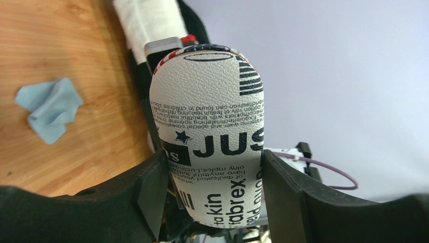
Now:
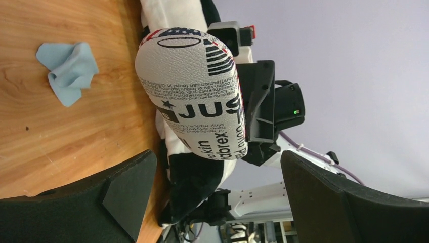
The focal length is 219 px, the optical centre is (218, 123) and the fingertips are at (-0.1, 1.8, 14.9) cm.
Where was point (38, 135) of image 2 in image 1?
[21, 178]
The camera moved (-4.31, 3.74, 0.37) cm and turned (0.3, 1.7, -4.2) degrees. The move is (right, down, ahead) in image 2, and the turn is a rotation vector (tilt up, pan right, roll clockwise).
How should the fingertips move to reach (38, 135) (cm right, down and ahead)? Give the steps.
Same point in image 1: (21, 178)
Lens distortion: small
With the camera's turn undone = (21, 178) rotated by (-0.3, -1.7, 4.2) degrees = (5, 166)
Parallax in x = 5 − 38 = -33 px
Pixels from centre = 5 − 218 = -213 px
Depth = (focal length × move right − pixels from centre × move ahead) ÷ parallax = (219 × (-4.31) − (-213) × 0.37) ÷ (-33) = (-943.89 − (-78.81)) ÷ (-33) = -865.08 ÷ (-33) = 26.2 cm
Right of the camera ≈ -21.9 cm
Down from the camera ≈ 1.5 cm
Offset = (right, down, depth) − fingertips = (-21.9, 1.5, 26.2) − (-0.1, 1.8, 14.9) = (-21.8, -0.3, 11.3) cm
Would the fingertips close on that exact spot? no
